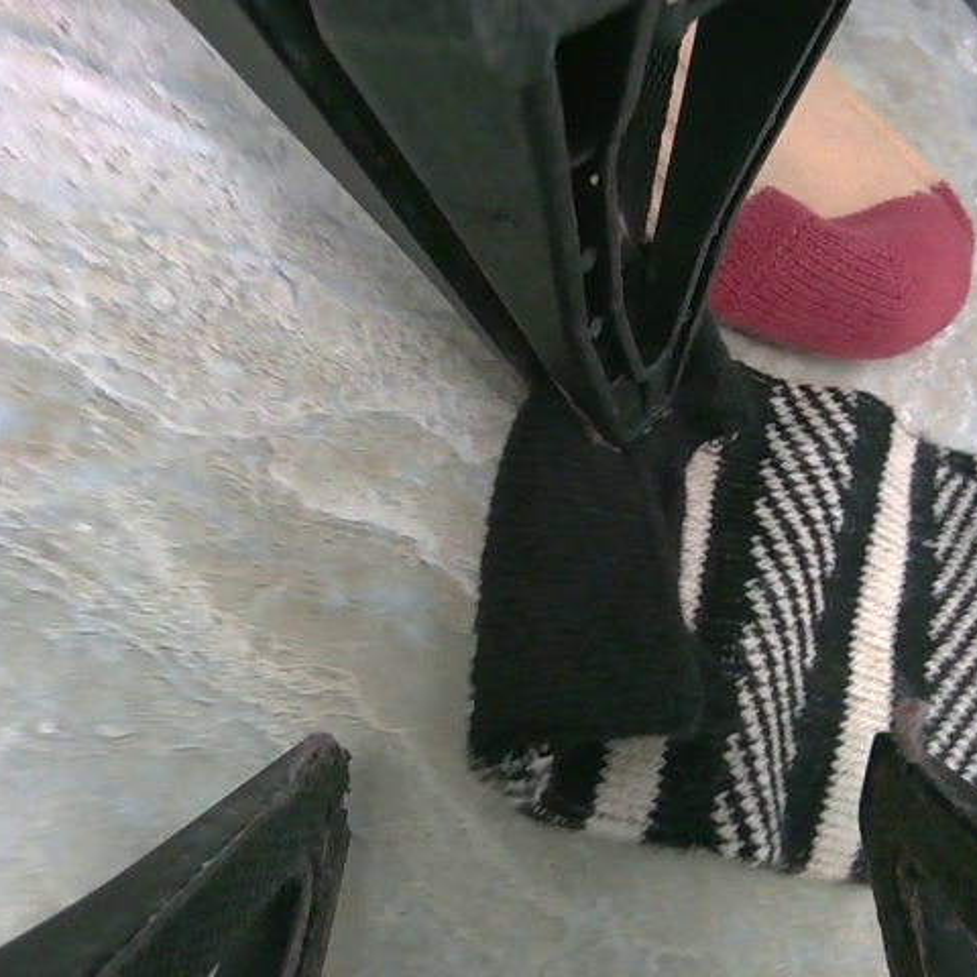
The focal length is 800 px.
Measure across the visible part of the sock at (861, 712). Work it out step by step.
True size ≈ 8.5 cm
Opposite edges: (833, 878), (910, 433)
Size in pixels = sqrt((910 - 833)^2 + (878 - 433)^2) = 452 px
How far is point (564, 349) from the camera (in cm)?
9.0
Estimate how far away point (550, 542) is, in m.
0.116
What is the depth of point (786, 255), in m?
0.145
